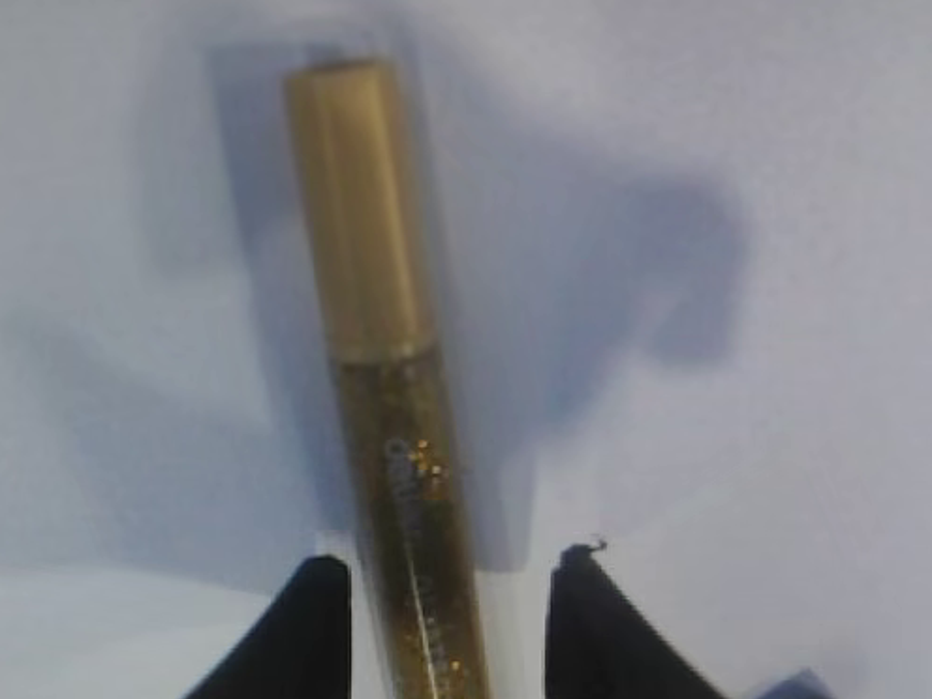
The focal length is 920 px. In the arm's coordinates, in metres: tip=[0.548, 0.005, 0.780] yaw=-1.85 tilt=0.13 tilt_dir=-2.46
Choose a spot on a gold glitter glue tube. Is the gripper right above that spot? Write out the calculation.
Gold glitter glue tube: at (395, 466)
Where the gripper would land: (450, 611)
Error right in the image ≈ -0.007 m
Error up in the image ≈ 0.023 m
Image right, in the arm's axes = (cos(yaw), sin(yaw)) = (cos(-1.85), sin(-1.85)) = (-0.276, -0.961)
Image up, in the arm's axes = (-sin(yaw), cos(yaw)) = (0.961, -0.276)
Move = error right × image right + error up × image up = -0.007 × (-0.276, -0.961) + 0.023 × (0.961, -0.276) = (0.024, 0.000) m
Target = tip + move = (0.548, 0.005) + (0.024, 0.000) = (0.572, 0.005) m
Distance to move = √(0.024² + 0.000²) = 0.024 m
Lined up (within 0.02 m)? 0.024 ≥ 0.02, so no
